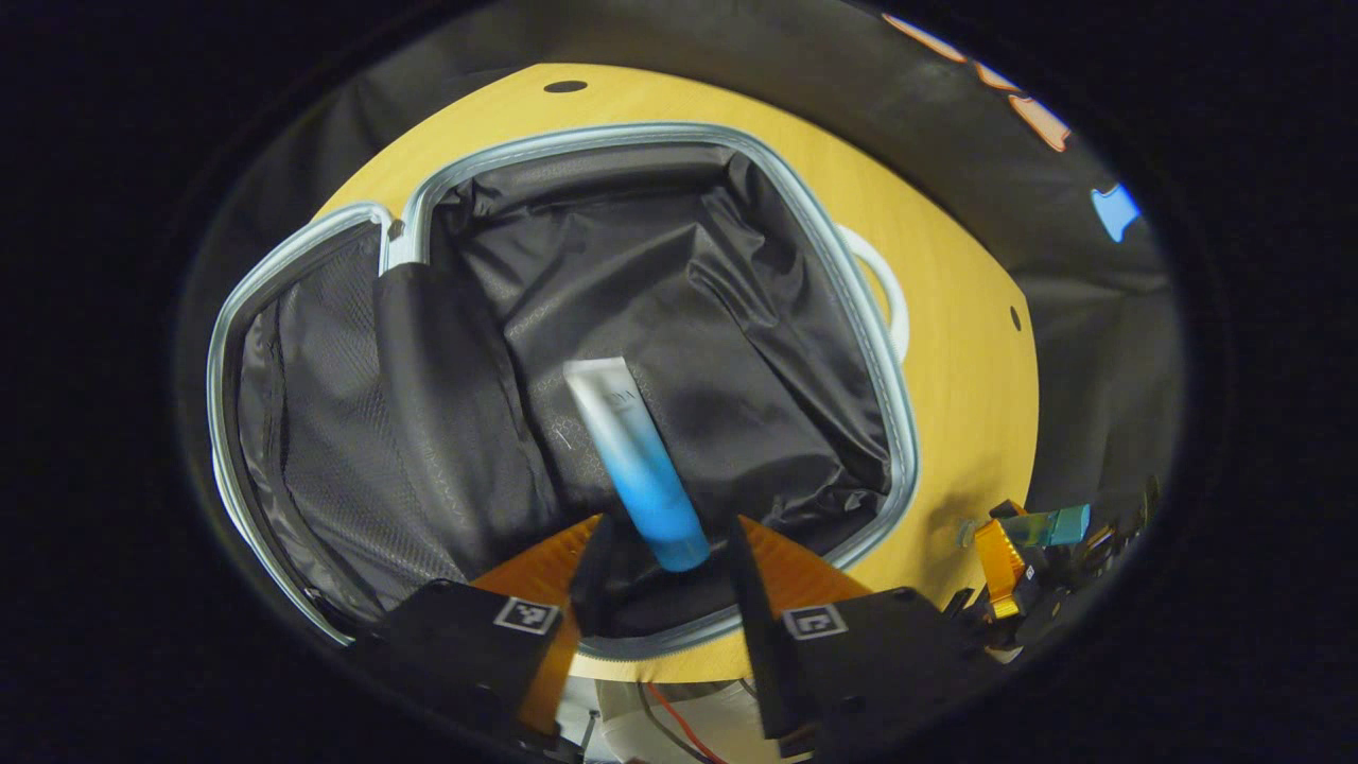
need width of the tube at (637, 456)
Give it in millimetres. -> To grasp the tube at (637, 456), the gripper must open about 32 mm.
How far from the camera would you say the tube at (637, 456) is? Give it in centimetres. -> Measured from the camera, the tube at (637, 456) is 16.3 cm away.
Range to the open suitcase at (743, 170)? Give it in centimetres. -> The depth of the open suitcase at (743, 170) is 19.1 cm.
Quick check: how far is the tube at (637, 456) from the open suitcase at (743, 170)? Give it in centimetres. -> In the real scene, the tube at (637, 456) and the open suitcase at (743, 170) are separated by 22.4 cm, point to point.
